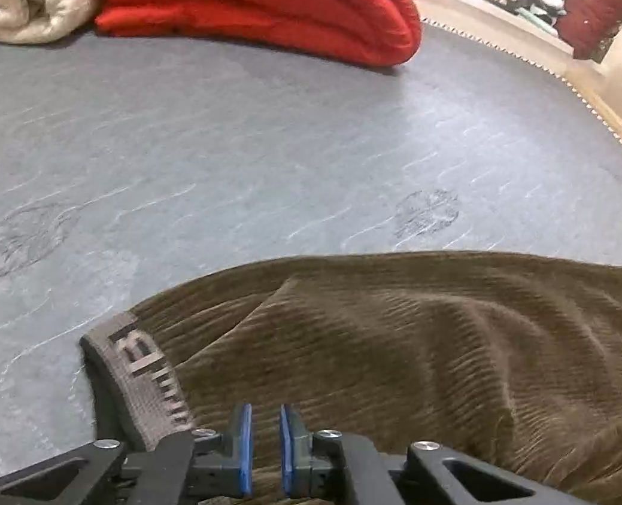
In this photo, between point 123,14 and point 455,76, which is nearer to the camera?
point 123,14

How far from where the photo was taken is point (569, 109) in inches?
44.81

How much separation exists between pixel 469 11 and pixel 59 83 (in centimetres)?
126.2

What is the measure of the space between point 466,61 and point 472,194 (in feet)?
2.270

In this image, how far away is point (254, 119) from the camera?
0.554 metres

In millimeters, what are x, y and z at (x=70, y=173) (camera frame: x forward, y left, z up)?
(405, 246, 88)

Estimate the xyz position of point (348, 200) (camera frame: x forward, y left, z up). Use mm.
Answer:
(486, -41, 57)

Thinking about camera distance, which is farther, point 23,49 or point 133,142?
point 23,49

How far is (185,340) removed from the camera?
11.34 inches

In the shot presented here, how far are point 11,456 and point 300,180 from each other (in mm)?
388

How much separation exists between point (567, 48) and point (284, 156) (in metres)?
1.427

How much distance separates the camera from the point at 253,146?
51.0 cm

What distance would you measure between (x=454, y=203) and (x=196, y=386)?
1.334 ft

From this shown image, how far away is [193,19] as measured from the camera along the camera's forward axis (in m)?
0.671

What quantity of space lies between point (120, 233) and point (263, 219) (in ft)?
0.451

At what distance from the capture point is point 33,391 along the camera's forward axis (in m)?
0.250

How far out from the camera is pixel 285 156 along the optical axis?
511 mm

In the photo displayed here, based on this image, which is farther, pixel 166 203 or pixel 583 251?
pixel 583 251

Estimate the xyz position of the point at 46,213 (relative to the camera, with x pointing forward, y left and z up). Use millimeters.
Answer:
(360, 245, 42)

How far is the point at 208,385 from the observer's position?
0.901 feet

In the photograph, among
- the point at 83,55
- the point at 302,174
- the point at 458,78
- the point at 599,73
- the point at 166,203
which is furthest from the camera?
the point at 599,73

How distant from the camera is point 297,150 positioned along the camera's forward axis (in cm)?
52.8

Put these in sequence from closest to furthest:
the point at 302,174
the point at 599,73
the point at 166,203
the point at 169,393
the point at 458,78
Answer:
the point at 169,393
the point at 166,203
the point at 302,174
the point at 458,78
the point at 599,73
